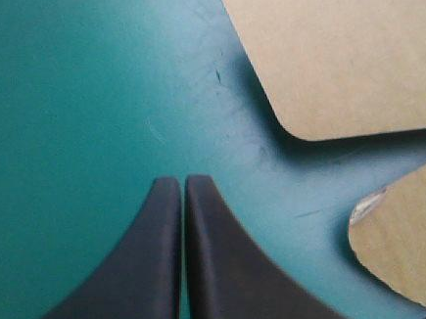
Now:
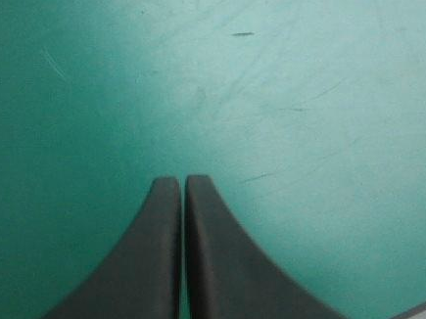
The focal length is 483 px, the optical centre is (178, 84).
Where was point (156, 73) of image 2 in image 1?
[228, 137]
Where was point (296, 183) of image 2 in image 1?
[337, 218]
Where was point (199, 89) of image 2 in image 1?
[261, 148]
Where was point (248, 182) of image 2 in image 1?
[300, 217]
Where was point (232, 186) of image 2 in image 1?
[289, 220]
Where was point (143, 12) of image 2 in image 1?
[218, 93]
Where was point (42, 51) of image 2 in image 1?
[147, 123]
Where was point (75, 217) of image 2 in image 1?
hidden
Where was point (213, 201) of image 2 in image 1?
on the gripper
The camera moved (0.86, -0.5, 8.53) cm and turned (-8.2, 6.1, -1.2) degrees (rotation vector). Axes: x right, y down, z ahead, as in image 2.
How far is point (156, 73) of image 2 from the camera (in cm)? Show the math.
Same point in image 1: (228, 137)
Lens distortion: small
Corrected for the turn = (228, 137) rotated by (8.2, -6.1, 1.2) degrees = (176, 68)
Shift in x = 176 - 156 = 20 px
Pixels from centre = 176 - 178 = -2 px
Depth = (focal length * move right - pixels from centre * move ahead) / shift = (483 * 0.86 - (-2) * 8.53) / 20 = (415.38 - (-17.06)) / 20 = 432.44 / 20 = 21.6 cm
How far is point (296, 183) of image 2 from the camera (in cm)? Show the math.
Same point in image 1: (337, 218)
Lens distortion: small
Corrected for the turn = (337, 218) rotated by (8.2, -6.1, 1.2) degrees = (276, 146)
Shift in y = 146 - 183 = -37 px
Pixels from centre = 146 - 84 = 62 px
Depth = (focal length * move down - pixels from centre * move ahead) / shift = (483 * (-0.5) - 62 * 8.53) / (-37) = (-241.5 - 528.86) / (-37) = -770.36 / (-37) = 20.8 cm
